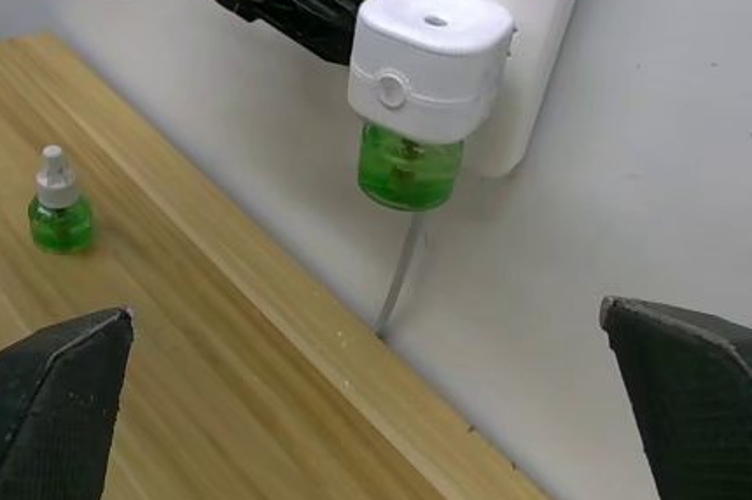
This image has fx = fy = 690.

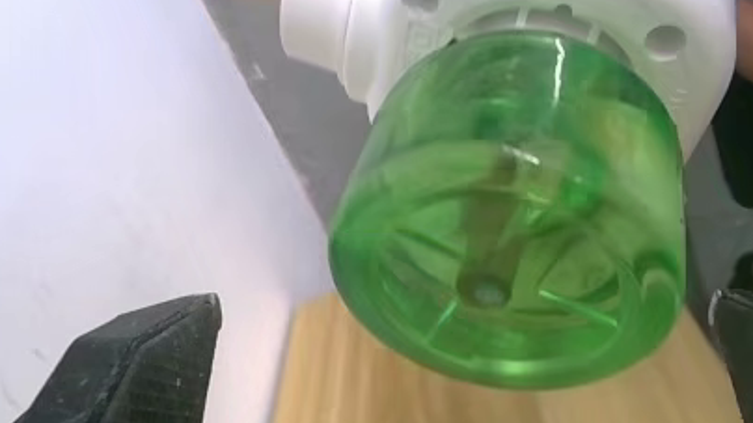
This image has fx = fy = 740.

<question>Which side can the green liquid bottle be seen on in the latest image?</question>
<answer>right</answer>
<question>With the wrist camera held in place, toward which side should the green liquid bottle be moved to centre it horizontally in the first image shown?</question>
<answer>right</answer>
